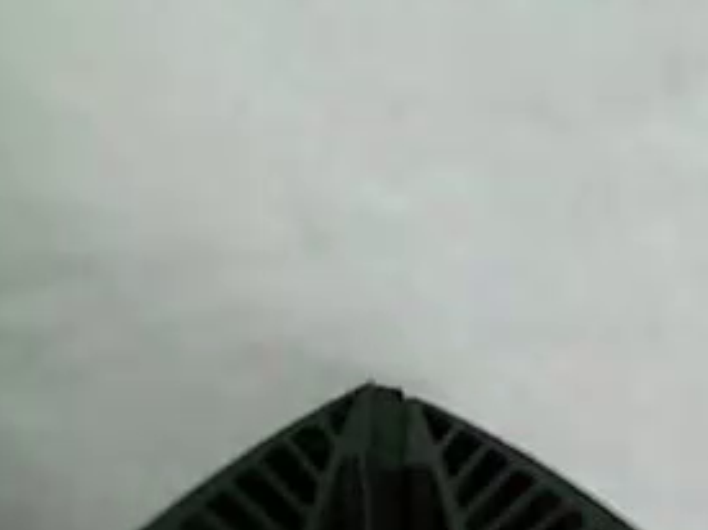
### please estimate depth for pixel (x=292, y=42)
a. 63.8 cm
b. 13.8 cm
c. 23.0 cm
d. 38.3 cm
b. 13.8 cm

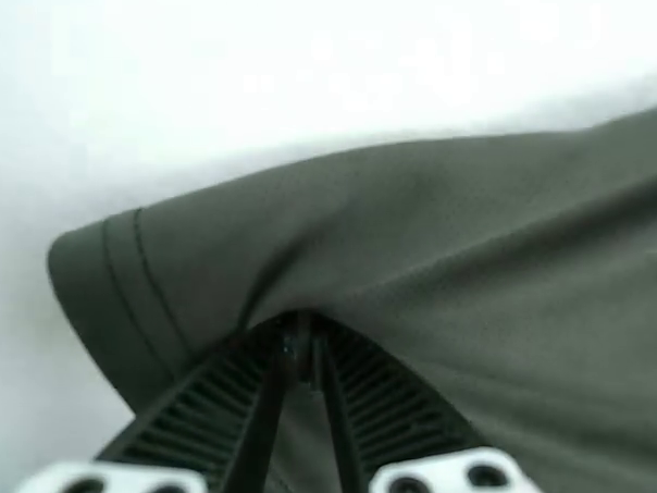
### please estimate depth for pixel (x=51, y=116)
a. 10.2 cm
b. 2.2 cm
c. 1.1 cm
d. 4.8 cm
a. 10.2 cm

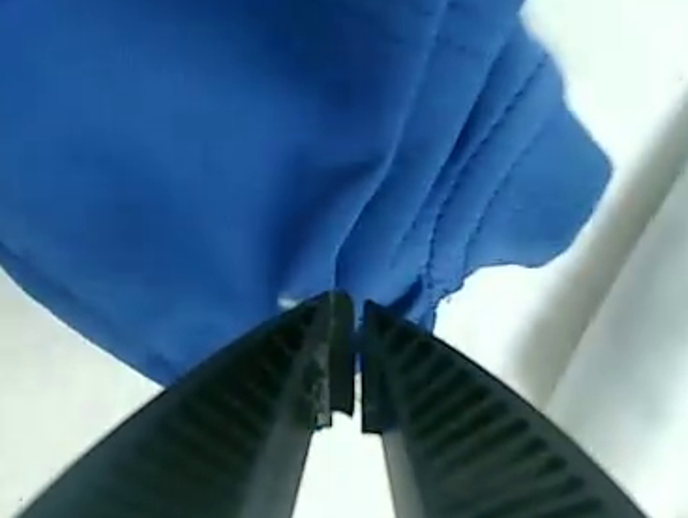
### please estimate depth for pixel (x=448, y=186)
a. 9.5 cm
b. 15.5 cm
b. 15.5 cm

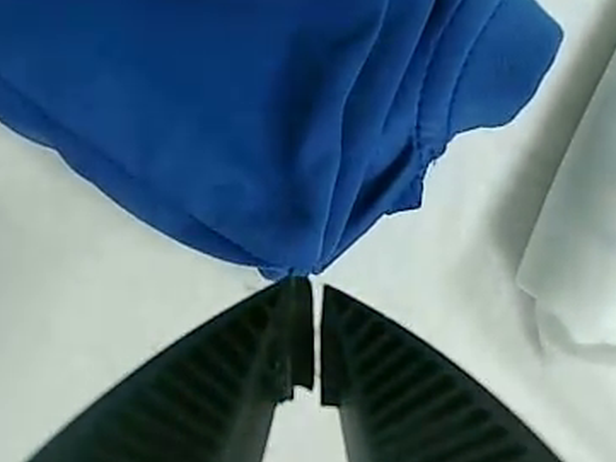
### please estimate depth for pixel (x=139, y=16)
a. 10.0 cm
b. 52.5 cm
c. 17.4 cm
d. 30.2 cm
c. 17.4 cm

